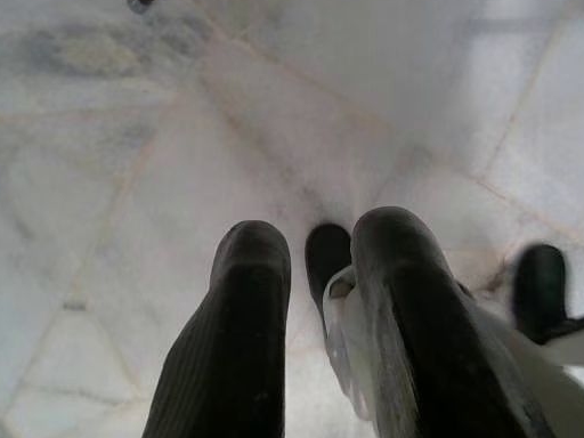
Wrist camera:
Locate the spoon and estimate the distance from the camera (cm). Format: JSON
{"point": null, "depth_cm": null}

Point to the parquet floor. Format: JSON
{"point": null}

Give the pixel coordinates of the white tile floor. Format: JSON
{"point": [92, 118]}

